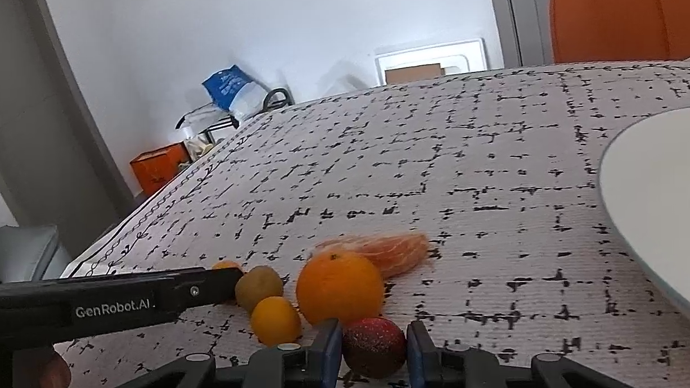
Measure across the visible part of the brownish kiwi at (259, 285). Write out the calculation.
True span: about 2.8 cm
Endpoints: (235, 300), (279, 275)
Span in pixels = sqrt((279 - 235)^2 + (300 - 275)^2) = 51 px
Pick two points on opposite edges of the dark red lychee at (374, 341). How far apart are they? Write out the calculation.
True span: about 1.9 cm
Endpoints: (374, 317), (374, 378)
Span in pixels = 378 - 317 = 61 px
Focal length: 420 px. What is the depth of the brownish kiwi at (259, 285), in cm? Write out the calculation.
Distance from the camera = focal length * true span / span in pixels = 420 * 2.8 / 51 = 23.1 cm
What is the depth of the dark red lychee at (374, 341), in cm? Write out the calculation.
Distance from the camera = focal length * true span / span in pixels = 420 * 1.9 / 61 = 13.1 cm
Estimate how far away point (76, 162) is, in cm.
210.7
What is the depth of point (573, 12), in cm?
54.2
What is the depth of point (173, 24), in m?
1.816
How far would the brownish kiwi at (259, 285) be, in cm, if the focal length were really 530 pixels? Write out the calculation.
Distance from the camera = focal length * true span / span in pixels = 530 * 2.8 / 51 = 29.1 cm
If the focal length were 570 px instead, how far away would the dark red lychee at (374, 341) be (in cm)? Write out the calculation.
Distance from the camera = focal length * true span / span in pixels = 570 * 1.9 / 61 = 17.8 cm
